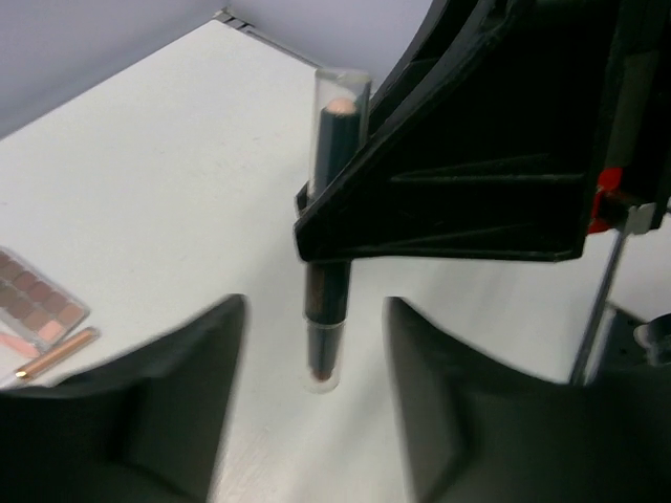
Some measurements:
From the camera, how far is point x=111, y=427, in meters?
Approximately 0.061 meters.
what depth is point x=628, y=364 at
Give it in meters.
0.414 meters or so.
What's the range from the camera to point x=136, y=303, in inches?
Point x=136, y=303 sits about 16.0 inches away.
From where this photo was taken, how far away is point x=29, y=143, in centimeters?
About 50.0 centimeters from the camera.
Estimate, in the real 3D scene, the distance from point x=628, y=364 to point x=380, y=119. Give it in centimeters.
roughly 43.5 centimeters
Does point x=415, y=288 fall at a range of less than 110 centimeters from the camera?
Yes.
